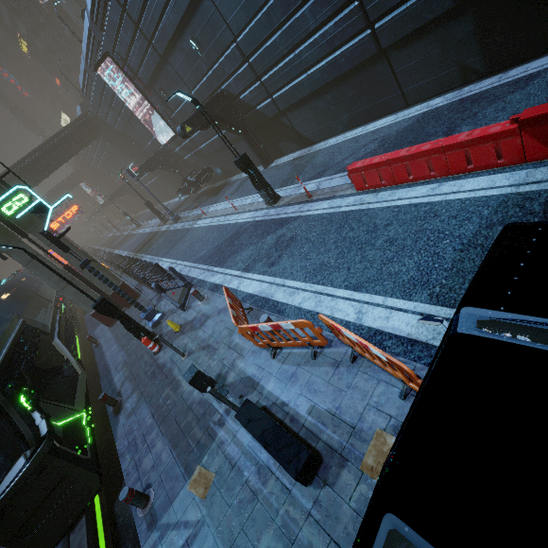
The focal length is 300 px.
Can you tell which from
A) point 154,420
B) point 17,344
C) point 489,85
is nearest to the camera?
point 154,420

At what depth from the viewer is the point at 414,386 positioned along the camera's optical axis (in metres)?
4.19

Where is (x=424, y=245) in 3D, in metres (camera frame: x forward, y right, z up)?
(6.26, 3.09, 0.60)

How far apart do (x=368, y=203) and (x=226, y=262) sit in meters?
6.04

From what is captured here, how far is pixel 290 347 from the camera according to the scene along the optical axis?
664 cm

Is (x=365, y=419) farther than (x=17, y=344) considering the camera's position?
No

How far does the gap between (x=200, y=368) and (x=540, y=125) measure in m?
9.00

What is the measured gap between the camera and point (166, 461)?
6.58 meters

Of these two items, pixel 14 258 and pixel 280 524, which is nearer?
pixel 280 524

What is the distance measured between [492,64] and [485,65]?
0.19m

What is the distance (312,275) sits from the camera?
7.95 metres

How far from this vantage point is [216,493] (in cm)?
532

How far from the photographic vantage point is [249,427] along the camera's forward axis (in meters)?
5.32

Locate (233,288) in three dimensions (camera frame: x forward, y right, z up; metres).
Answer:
(10.18, -1.36, -0.48)

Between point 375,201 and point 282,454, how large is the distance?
669cm

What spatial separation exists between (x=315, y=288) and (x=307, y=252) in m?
1.68

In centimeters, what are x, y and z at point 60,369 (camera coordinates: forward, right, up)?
(1047, -741, -332)

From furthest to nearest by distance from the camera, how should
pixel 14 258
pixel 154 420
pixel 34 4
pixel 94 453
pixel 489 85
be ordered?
pixel 34 4 > pixel 14 258 > pixel 489 85 > pixel 94 453 > pixel 154 420

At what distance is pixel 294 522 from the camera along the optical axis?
4.28 m

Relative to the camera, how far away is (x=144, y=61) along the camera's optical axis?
733 inches

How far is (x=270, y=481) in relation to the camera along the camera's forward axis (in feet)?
16.0

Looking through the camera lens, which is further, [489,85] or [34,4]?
[34,4]

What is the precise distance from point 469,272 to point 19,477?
970 cm
